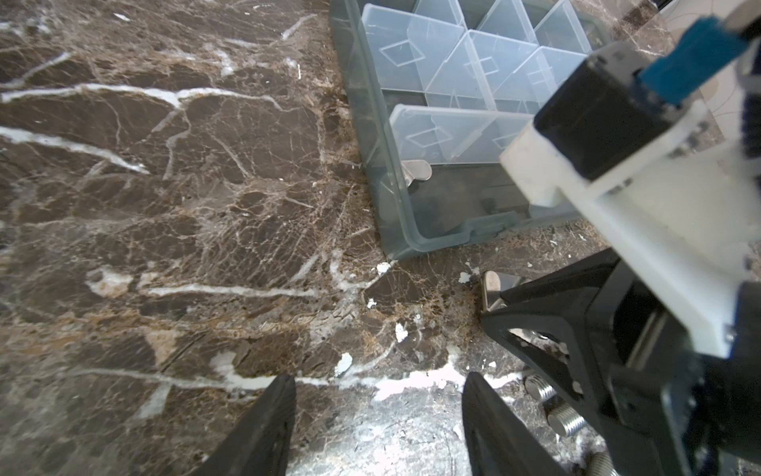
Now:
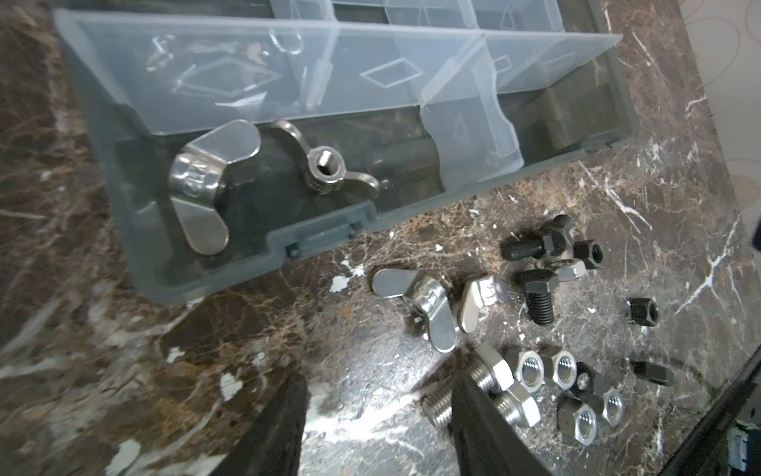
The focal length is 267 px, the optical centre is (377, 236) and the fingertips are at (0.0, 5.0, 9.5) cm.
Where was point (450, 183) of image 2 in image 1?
[538, 217]
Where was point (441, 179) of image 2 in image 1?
[528, 214]
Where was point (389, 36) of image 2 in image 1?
[520, 120]
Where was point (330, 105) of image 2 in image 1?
[462, 157]
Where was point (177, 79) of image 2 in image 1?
[407, 137]
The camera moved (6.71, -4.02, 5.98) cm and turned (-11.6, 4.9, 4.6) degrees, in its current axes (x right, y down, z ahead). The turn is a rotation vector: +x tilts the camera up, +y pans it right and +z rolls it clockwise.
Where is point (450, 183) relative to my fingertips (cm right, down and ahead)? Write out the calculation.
Match in image 1: (538, 217)
Lens distortion: small
Corrected for the turn = (538, 217) rotated by (11.6, -4.9, -4.6) degrees = (510, 151)
Disparity in x = 510 - 450 = 60 px
Pixels from centre = 510 - 377 = 133 px
Depth = (focal length * move right - pixels from centre * move ahead) / disparity = (267 * 6.71 - 133 * 5.98) / 60 = (1791.57 - 795.34) / 60 = 996.23 / 60 = 16.6 cm
Right of the camera ~ 4.6 cm
Down from the camera ~ -3.1 cm
From the fingertips = (right, down, depth) - fingertips = (4.6, -3.1, 16.6) - (0.0, 5.0, 9.5) = (4.6, -8.1, 7.1) cm
Would closing now pinch that exact spot? no
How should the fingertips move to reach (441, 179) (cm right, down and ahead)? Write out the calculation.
Match in image 1: (528, 214)
Lens distortion: small
Corrected for the turn = (528, 214) rotated by (11.6, -4.9, -4.6) degrees = (500, 149)
Disparity in x = 500 - 441 = 59 px
Pixels from centre = 500 - 377 = 123 px
Depth = (focal length * move right - pixels from centre * move ahead) / disparity = (267 * 6.71 - 123 * 5.98) / 59 = (1791.57 - 735.54) / 59 = 1056.03 / 59 = 17.9 cm
Right of the camera ~ 4.3 cm
Down from the camera ~ -3.5 cm
From the fingertips = (right, down, depth) - fingertips = (4.3, -3.5, 17.9) - (0.0, 5.0, 9.5) = (4.3, -8.5, 8.4) cm
Would closing now pinch that exact spot? no
